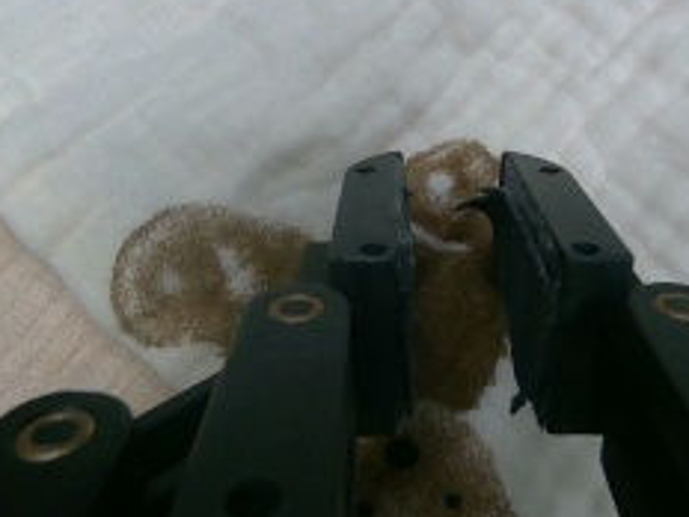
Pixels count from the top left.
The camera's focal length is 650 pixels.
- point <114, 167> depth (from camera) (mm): 116
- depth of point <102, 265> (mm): 112
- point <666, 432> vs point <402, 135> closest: point <666, 432>
